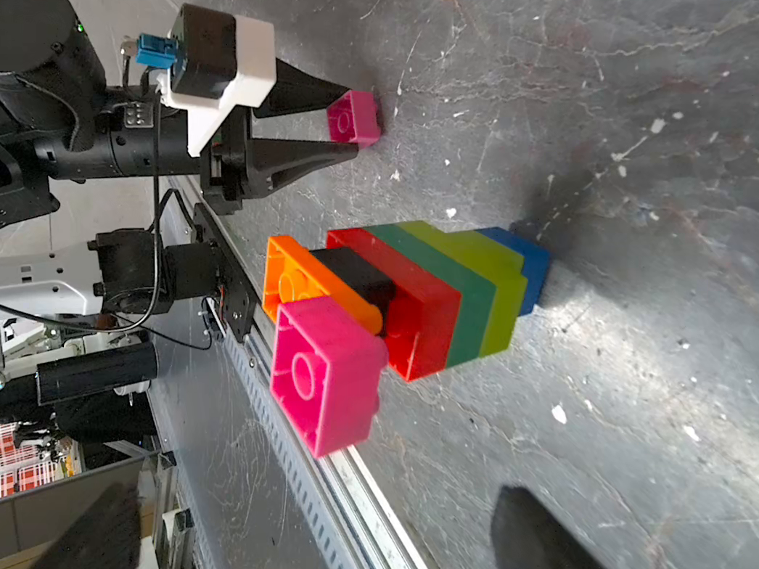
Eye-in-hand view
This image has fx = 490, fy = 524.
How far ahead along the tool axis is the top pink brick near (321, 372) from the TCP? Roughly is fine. 6 cm
